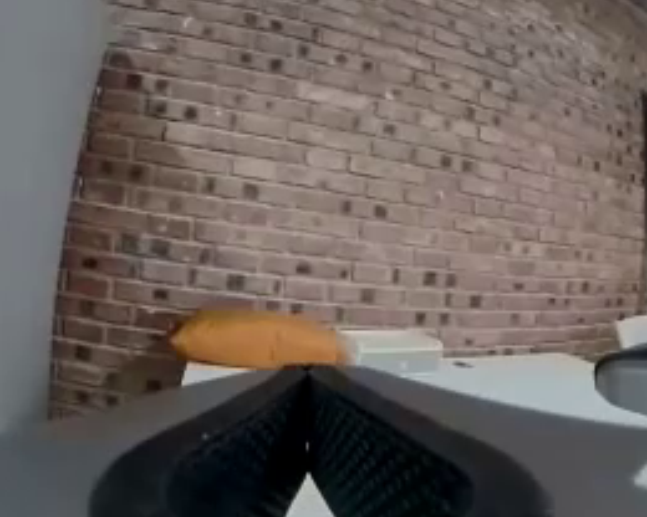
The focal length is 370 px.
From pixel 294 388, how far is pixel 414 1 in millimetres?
1308

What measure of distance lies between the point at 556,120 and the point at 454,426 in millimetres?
1542

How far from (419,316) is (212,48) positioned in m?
0.97

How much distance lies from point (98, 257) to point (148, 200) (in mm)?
192

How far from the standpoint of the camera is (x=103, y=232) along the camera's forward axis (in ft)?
2.80

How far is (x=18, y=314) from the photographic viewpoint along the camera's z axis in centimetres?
59.1

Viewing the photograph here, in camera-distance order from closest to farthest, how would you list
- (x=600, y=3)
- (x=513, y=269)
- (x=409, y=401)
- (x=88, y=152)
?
(x=409, y=401), (x=88, y=152), (x=513, y=269), (x=600, y=3)

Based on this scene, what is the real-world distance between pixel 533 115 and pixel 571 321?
0.79m

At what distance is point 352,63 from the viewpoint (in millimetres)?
991

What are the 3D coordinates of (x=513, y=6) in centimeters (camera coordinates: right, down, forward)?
(75.3, -93.9, 115.3)

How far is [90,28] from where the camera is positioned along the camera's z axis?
24.14 inches

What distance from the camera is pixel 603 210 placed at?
53.04 inches

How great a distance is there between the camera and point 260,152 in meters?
0.94

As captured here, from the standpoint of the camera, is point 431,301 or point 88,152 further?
point 431,301

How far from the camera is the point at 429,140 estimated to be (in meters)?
1.08

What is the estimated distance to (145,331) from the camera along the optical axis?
35.81 inches

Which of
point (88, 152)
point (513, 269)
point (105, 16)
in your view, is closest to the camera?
point (105, 16)

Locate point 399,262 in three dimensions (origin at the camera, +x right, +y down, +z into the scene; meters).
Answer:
(0.218, 0.014, 1.085)

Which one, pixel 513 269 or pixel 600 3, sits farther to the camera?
pixel 600 3

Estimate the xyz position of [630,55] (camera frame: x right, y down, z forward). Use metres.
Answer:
(1.552, -0.929, 1.396)

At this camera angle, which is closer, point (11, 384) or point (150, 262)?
point (11, 384)

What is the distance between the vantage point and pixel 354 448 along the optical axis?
0.10 meters

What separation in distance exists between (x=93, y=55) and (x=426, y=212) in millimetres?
977
